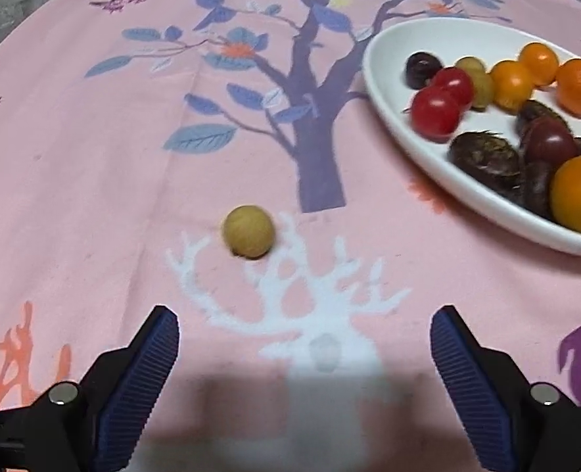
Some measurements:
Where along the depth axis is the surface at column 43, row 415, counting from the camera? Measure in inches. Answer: 2.6 inches
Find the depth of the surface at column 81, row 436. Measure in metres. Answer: 0.067 metres
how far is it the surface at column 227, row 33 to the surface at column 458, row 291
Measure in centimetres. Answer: 28.3 centimetres
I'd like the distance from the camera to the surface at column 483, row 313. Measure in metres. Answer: 0.164 metres
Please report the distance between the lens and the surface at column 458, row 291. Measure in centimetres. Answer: 17.0 centimetres
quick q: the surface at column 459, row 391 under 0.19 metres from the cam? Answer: Yes
